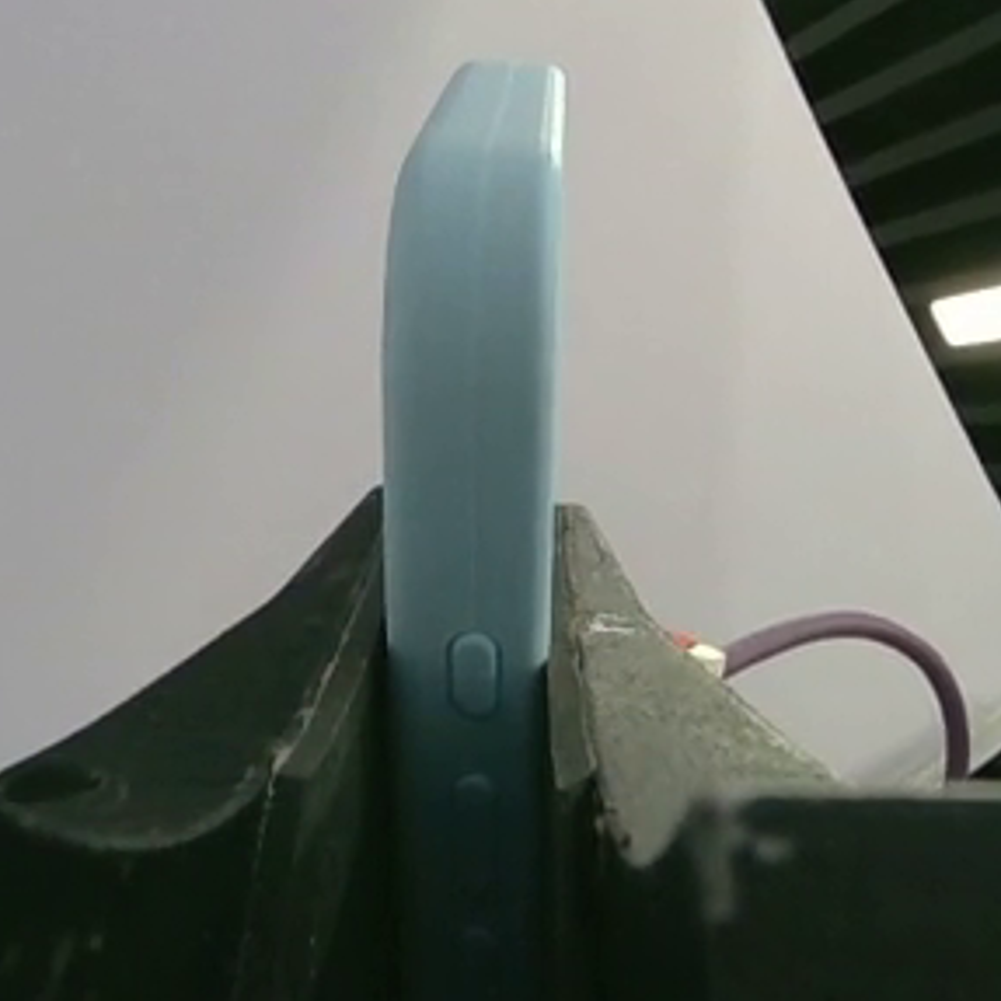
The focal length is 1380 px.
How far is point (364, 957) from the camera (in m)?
0.10
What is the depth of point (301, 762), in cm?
7.8
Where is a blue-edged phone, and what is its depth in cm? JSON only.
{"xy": [476, 238], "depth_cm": 9.3}
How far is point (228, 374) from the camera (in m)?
0.82
